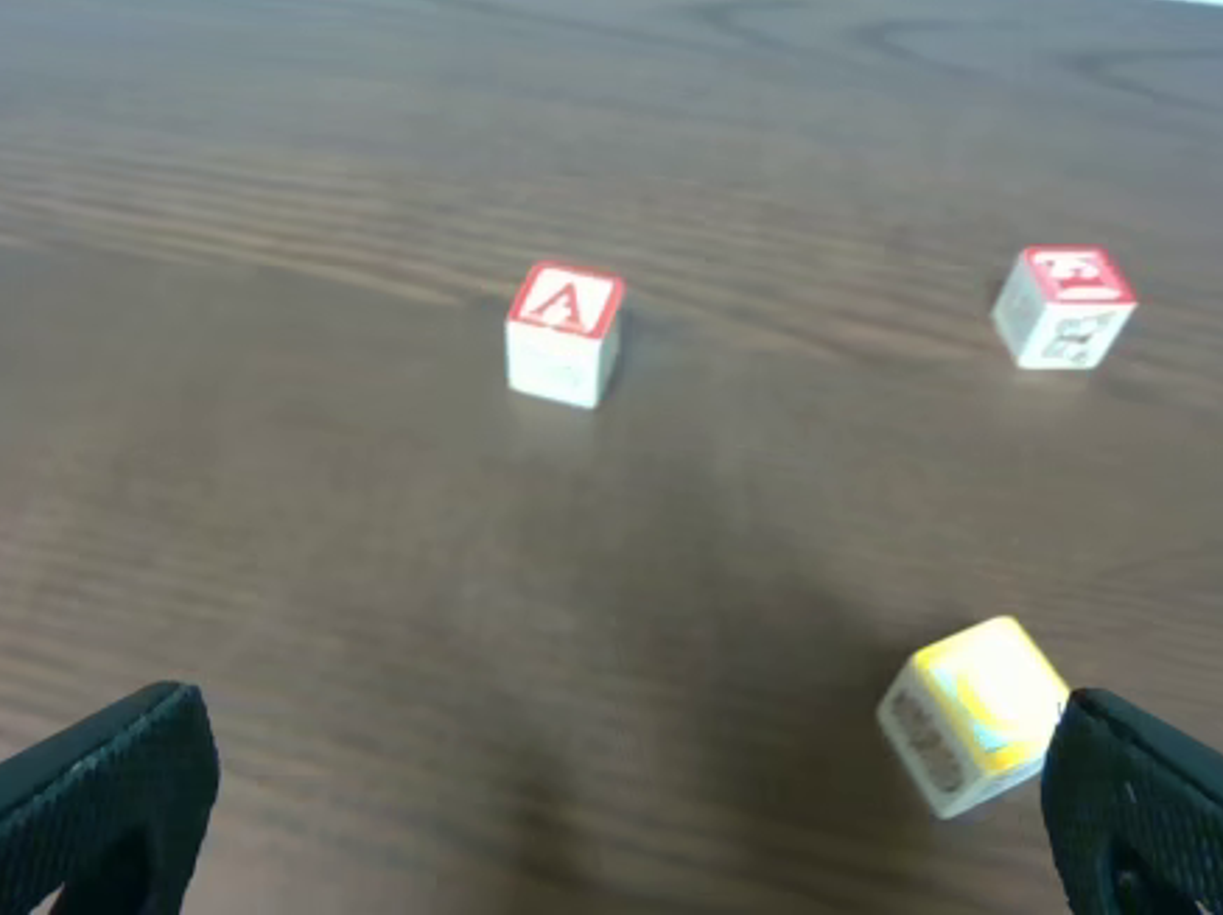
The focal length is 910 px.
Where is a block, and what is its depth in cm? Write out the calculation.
Pixel: (980, 692)
Edge pixels: (903, 760), (1049, 666)
Size in the image = √((1049 - 903)² + (760 - 666)²) = 174 px
Physical size ≈ 4.0 cm
Depth = focal length · physical size / size in the image = 910 · 4.0 / 174 = 20.9 cm
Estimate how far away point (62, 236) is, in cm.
33.2
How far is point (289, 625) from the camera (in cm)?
23.6
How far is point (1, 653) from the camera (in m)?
0.226
